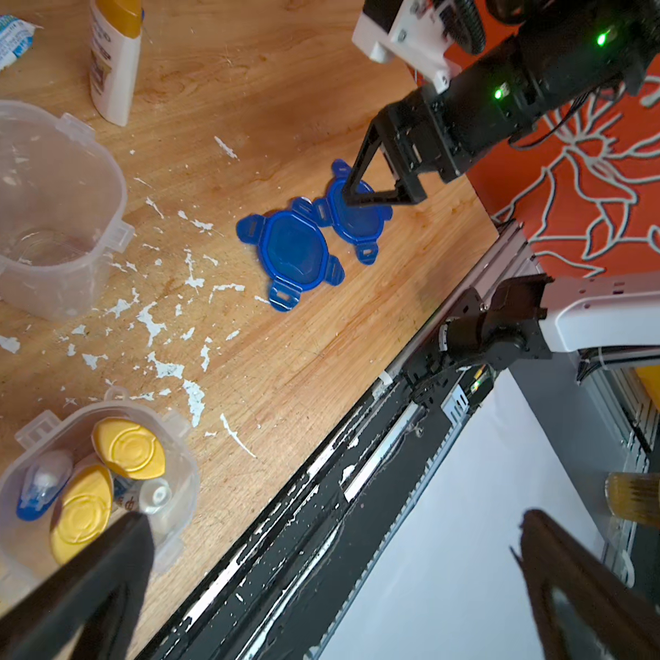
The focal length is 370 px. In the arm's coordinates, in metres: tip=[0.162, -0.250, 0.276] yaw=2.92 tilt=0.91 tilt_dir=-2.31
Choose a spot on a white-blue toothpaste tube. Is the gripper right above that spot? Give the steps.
White-blue toothpaste tube: at (0, 42)
Going straight down, the gripper lands at: (164, 465)
Offset right in the image ~ -0.158 m
Offset up in the image ~ 0.297 m
Image right, in the arm's axes = (cos(yaw), sin(yaw)) = (cos(2.92), sin(2.92)) = (-0.976, 0.220)
Image up, in the arm's axes = (-sin(yaw), cos(yaw)) = (-0.220, -0.976)
Move = offset right * image right + offset up * image up = -0.158 * (-0.976, 0.220) + 0.297 * (-0.220, -0.976) = (0.089, -0.325) m
Target = tip + move = (0.162, -0.250) + (0.089, -0.325) = (0.251, -0.575) m
Length of the move = sqrt(0.089**2 + (-0.325)**2) = 0.337 m
Lined up (within 0.02 m)? 0.337 >= 0.02, so no
